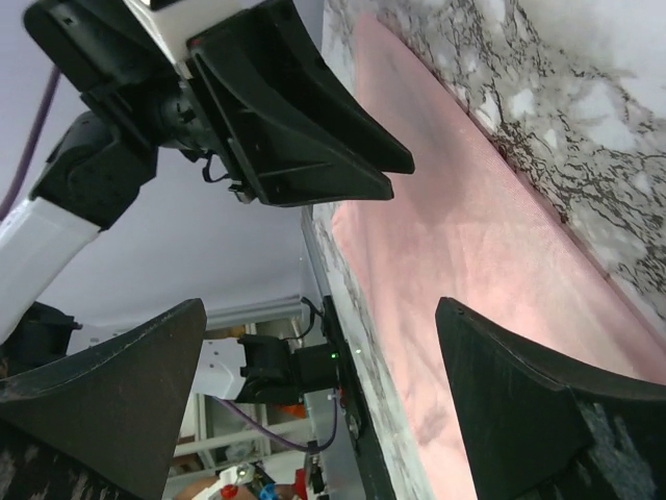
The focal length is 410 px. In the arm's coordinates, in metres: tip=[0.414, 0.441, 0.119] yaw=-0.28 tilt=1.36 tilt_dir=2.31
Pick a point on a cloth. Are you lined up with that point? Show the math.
Cloth: at (465, 233)
Spot straight below the gripper: (544, 277)
Error right in the picture: about -0.062 m
Error up in the picture: about 0.001 m
Picture right, in the arm's axes = (cos(yaw), sin(yaw)) = (cos(-0.28), sin(-0.28)) = (0.961, -0.276)
Picture up, in the arm's axes = (-sin(yaw), cos(yaw)) = (0.276, 0.961)
Move = error right * picture right + error up * picture up = -0.062 * (0.961, -0.276) + 0.001 * (0.276, 0.961) = (-0.059, 0.018) m
Target = tip + move = (0.414, 0.441) + (-0.059, 0.018) = (0.355, 0.459) m
Length of the move = sqrt((-0.059)^2 + 0.018^2) = 0.062 m
Lined up (within 0.02 m)? 0.062 >= 0.02, so no
